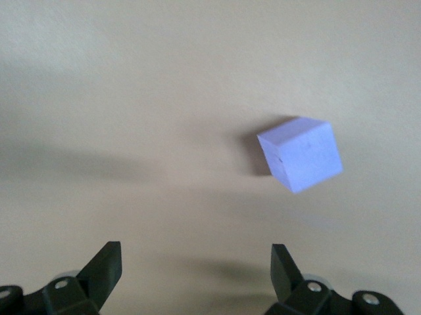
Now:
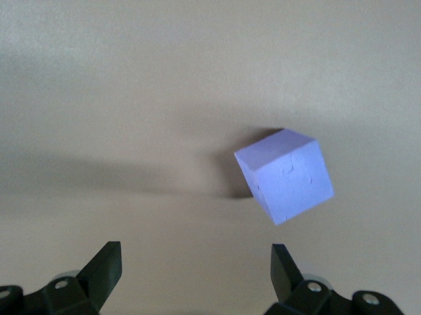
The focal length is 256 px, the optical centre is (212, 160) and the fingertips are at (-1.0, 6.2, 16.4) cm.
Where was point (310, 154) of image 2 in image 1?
[324, 134]
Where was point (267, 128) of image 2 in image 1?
[285, 115]
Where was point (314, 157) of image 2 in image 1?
[327, 137]
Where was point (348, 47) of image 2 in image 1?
[355, 49]
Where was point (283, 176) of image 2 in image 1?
[302, 151]
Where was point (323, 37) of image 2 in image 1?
[334, 40]
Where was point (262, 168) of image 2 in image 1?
[284, 144]
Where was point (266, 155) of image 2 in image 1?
[287, 134]
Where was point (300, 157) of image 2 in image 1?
[315, 137]
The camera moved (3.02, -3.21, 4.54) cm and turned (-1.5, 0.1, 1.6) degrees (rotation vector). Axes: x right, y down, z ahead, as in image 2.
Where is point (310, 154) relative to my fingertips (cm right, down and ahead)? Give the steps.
In image 1: (324, 134)
Lens distortion: small
With the camera's turn undone = (324, 134) rotated by (1.5, -0.1, -1.6) degrees = (323, 124)
Parallax in y = 124 - 154 = -30 px
Pixels from centre = 124 - 160 = -36 px
Depth = (focal length * move down - pixels from centre * move ahead) / parallax = (256 * (-3.21) - (-36) * 4.54) / (-30) = (-821.76 - (-163.44)) / (-30) = -658.32 / (-30) = 21.9 cm
Right of the camera = (x - centre x) * depth / focal length = (310 - 212) * 21.9 / 256 = 8.4 cm
Down from the camera = (y - centre y) * depth / focal length = (154 - 160) * 21.9 / 256 = -0.5 cm
Offset = (right, down, depth) - fingertips = (8.4, -0.5, 21.9) - (-1.0, 6.2, 16.4) = (9.4, -6.7, 5.5) cm
Between the fingers? no
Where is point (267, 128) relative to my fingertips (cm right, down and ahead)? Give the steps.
In image 1: (285, 115)
Lens distortion: small
With the camera's turn undone = (285, 115) rotated by (1.5, -0.1, -1.6) degrees = (284, 106)
Parallax in y = 106 - 128 = -22 px
Pixels from centre = 106 - 160 = -54 px
Depth = (focal length * move down - pixels from centre * move ahead) / parallax = (256 * (-3.21) - (-54) * 4.54) / (-22) = (-821.76 - (-245.16)) / (-22) = -576.6 / (-22) = 26.2 cm
Right of the camera = (x - centre x) * depth / focal length = (267 - 212) * 26.2 / 256 = 5.6 cm
Down from the camera = (y - centre y) * depth / focal length = (128 - 160) * 26.2 / 256 = -3.3 cm
Offset = (right, down, depth) - fingertips = (5.6, -3.3, 26.2) - (-1.0, 6.2, 16.4) = (6.6, -9.5, 9.8) cm
Between the fingers? no
